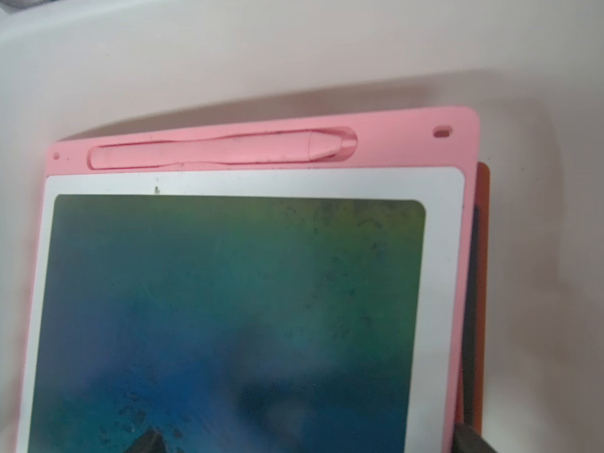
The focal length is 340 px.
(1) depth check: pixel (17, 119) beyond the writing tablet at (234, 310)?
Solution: Yes
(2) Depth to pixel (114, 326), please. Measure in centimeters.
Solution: 12.0
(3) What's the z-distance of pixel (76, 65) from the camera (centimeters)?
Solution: 12.4
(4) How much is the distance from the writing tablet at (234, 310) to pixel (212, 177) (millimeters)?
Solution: 43
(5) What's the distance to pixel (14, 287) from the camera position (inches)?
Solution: 5.4
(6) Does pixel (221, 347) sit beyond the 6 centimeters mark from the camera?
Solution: Yes
